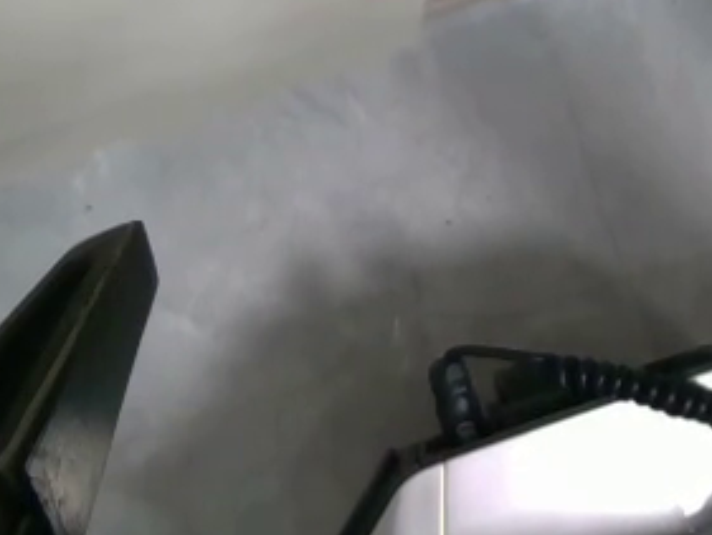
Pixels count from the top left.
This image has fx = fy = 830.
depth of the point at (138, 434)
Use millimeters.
From where the picture was taken, the point at (138, 434) is about 709 millimeters away.
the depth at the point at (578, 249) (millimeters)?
The range from the camera to the point at (578, 249) is 706 millimeters.
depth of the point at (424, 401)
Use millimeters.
The z-distance from the camera to the point at (424, 401) is 709 millimeters.
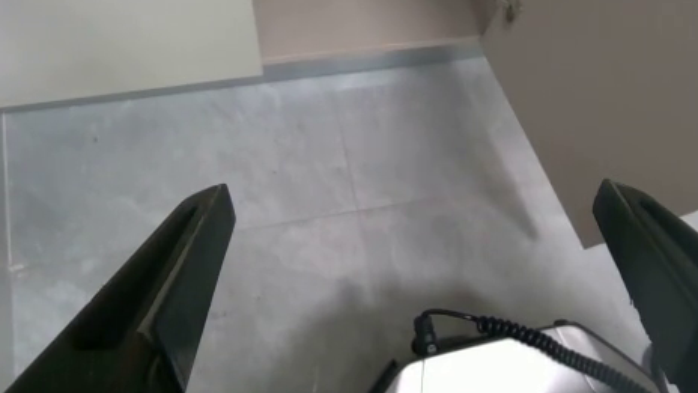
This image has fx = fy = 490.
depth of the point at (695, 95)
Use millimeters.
From where the picture was taken, the point at (695, 95) is about 495 millimeters away.
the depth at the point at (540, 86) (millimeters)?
The range from the camera to the point at (540, 86) is 732 millimeters.
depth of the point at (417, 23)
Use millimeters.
The z-distance from the camera to the point at (417, 23) is 844 millimeters.
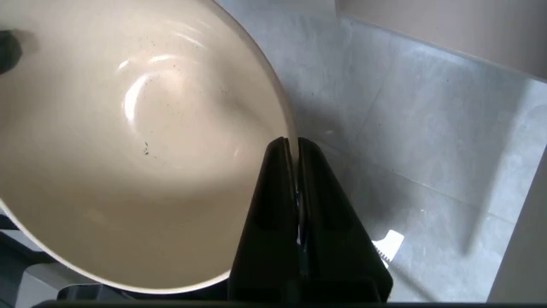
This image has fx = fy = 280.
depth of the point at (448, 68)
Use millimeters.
From where the picture was taken, the point at (448, 68) is about 572 millimeters away.
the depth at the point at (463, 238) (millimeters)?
The range from the camera to the point at (463, 238) is 608 millimeters.
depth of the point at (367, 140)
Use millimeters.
The z-distance from the camera to the point at (367, 140) is 634 millimeters.
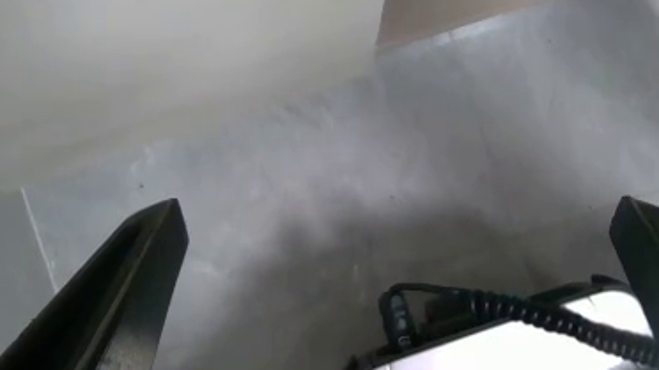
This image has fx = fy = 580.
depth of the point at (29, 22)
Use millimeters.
From where the picture was taken, the point at (29, 22) is about 304 millimeters away.
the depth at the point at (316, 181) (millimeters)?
The range from the camera to the point at (316, 181) is 709 millimeters.
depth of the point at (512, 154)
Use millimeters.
The z-distance from the camera to the point at (512, 154) is 712 millimeters.
